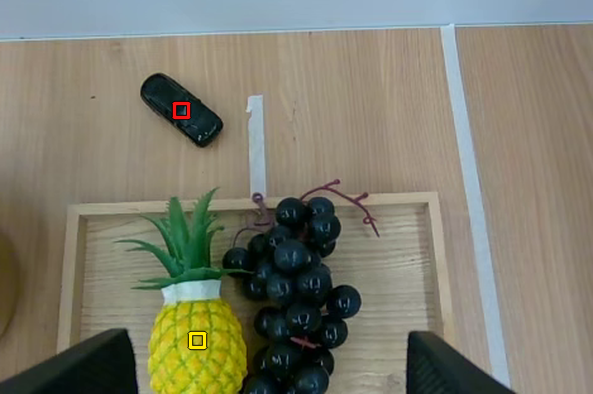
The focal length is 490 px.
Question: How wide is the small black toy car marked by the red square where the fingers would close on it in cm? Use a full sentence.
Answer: The small black toy car marked by the red square measures 2.7 cm across.

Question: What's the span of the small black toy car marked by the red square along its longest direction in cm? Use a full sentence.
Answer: The overall length of the small black toy car marked by the red square works out to 6.8 cm.

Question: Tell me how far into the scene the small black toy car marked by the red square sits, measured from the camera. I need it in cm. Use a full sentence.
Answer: The distance from the camera to the small black toy car marked by the red square is 36.4 cm.

